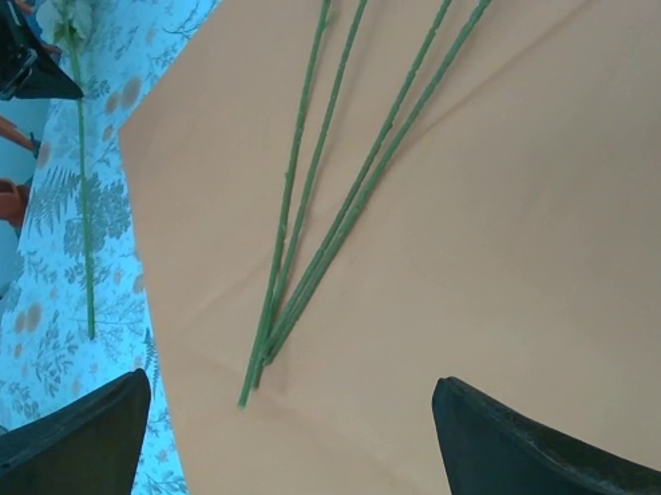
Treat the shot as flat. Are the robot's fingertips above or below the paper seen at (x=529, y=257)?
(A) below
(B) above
(A)
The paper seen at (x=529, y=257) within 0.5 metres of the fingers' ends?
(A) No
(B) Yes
(B)
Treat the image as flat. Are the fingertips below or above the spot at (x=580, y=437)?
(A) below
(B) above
(B)
